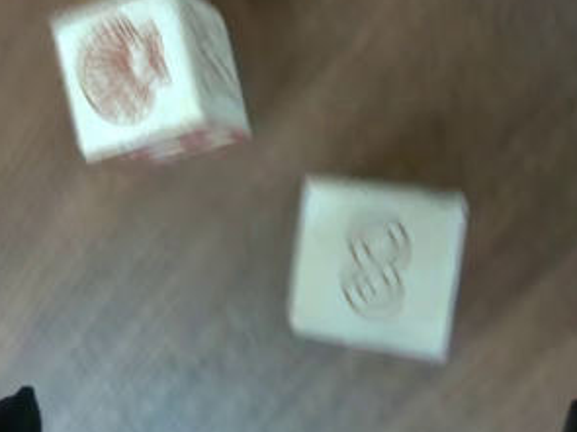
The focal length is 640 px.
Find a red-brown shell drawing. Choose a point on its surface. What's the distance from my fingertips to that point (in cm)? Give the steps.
Where the fingertips would meet: pixel (297, 430), depth ≈ 9.5 cm
Red-brown shell drawing: pixel (124, 73), depth ≈ 13.1 cm
Forward = object depth - fingertip depth = 13.1 - 9.5 = 3.6 cm
Right of the fingertips ≈ -3.6 cm
Down from the fingertips ≈ -6.1 cm
Straight-line distance = √(forward² + right² + down²) = √(3.6² + (-3.6)² + (-6.1)²) = 7.9 cm
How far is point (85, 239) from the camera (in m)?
0.169
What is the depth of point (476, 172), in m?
0.142
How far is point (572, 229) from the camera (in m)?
0.137
